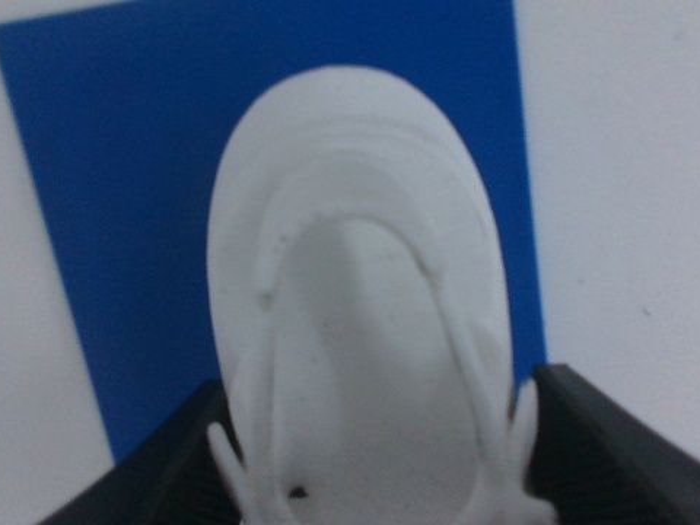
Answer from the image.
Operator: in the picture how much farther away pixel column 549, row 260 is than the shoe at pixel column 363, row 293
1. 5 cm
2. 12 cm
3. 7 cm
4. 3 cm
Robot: 1
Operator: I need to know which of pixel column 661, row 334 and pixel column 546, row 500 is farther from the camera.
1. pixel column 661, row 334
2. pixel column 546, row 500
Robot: 1
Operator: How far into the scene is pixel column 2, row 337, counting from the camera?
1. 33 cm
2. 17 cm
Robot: 2
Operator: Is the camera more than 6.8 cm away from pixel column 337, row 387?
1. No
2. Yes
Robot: 2
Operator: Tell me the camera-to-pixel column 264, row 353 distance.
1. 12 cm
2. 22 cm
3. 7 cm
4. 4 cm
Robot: 1
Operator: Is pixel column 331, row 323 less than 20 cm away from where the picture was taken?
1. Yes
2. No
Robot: 1
